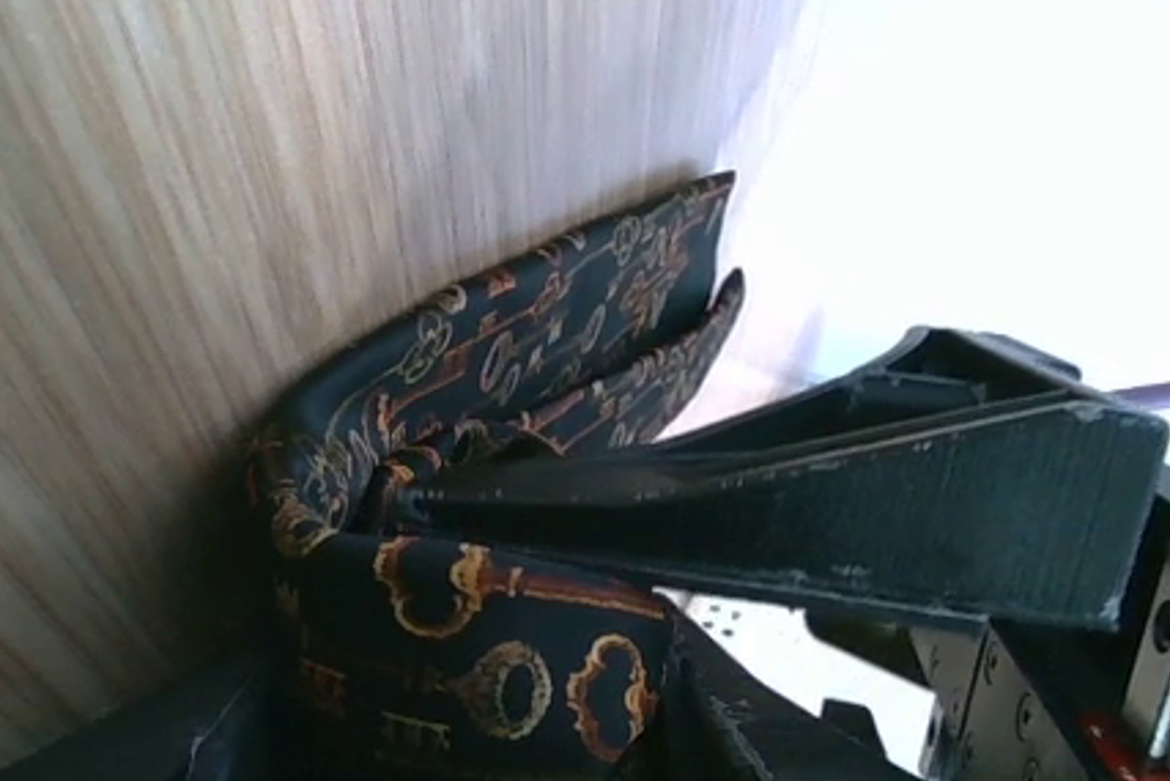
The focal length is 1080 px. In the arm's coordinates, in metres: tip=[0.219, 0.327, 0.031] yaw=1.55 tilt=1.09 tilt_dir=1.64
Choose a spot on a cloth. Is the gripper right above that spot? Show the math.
Cloth: pixel (469, 691)
Going straight down, the gripper lands at: (342, 559)
Offset right in the picture ≈ -0.031 m (measured parallel to the ground, though from here the point appears right of the landing spot)
Offset up in the picture ≈ 0.034 m (measured parallel to the ground, though from here the point appears below the landing spot)
Picture right, in the arm's axes = (cos(yaw), sin(yaw)) = (cos(1.55), sin(1.55)) = (0.021, 1.000)
Picture up, in the arm's axes = (-sin(yaw), cos(yaw)) = (-1.000, 0.021)
Move = offset right × picture right + offset up × picture up = -0.031 × (0.021, 1.000) + 0.034 × (-1.000, 0.021) = (-0.035, -0.030) m
Target = tip + move = (0.219, 0.327) + (-0.035, -0.030) = (0.184, 0.297) m
Length of the move = √((-0.035)² + (-0.030)²) = 0.046 m
Lined up (within 0.02 m)? 0.046 ≥ 0.02, so no
